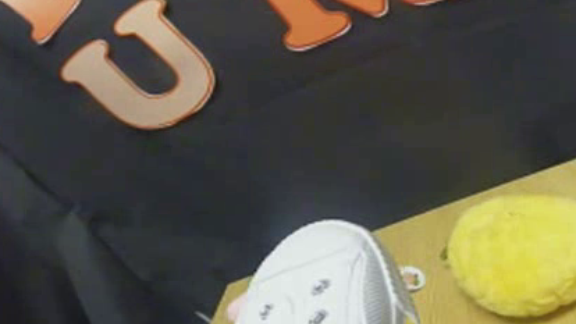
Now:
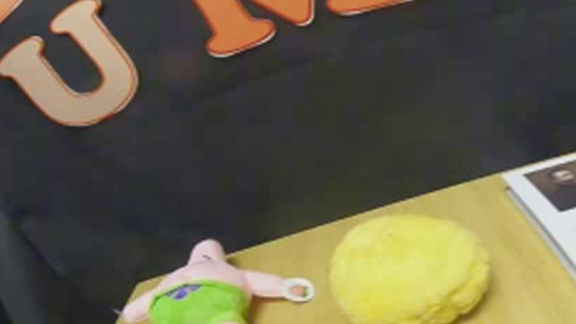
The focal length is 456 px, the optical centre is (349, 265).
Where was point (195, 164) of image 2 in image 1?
[280, 162]
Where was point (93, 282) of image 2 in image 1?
[177, 287]
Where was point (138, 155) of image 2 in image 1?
[219, 155]
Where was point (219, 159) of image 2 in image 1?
[305, 154]
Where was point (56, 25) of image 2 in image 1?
[120, 27]
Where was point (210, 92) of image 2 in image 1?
[288, 88]
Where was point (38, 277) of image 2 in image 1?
[118, 286]
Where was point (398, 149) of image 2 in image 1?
[486, 135]
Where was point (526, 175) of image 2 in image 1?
out of view
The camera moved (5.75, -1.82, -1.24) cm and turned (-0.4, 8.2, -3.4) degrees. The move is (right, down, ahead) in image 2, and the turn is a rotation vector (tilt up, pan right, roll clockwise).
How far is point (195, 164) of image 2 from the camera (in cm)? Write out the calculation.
In image 1: (280, 162)
Lens distortion: too large to triangulate
Estimated depth ≈ 77.5 cm
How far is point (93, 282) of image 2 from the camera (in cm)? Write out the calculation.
In image 1: (177, 287)
Lens distortion: too large to triangulate
Estimated depth ≈ 98.4 cm
